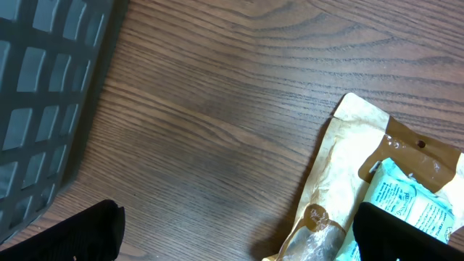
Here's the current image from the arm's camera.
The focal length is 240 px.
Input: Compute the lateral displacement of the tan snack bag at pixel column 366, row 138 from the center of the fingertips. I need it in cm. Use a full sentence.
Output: To line the gripper up with the tan snack bag at pixel column 366, row 138, it needs to move 11.6 centimetres to the right.
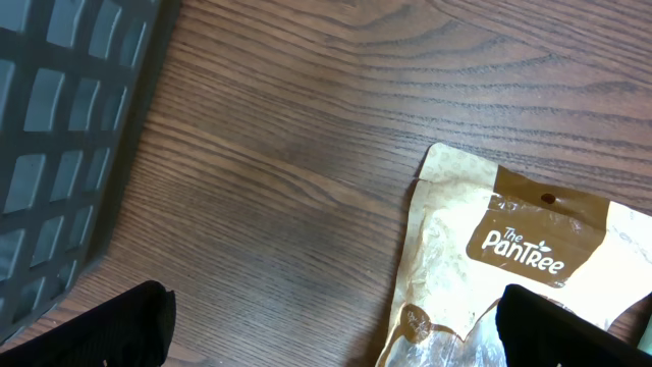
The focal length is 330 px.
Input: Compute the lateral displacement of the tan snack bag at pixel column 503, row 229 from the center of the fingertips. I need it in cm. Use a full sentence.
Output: To line the gripper up with the tan snack bag at pixel column 503, row 229, it needs to move 11.0 centimetres to the right.
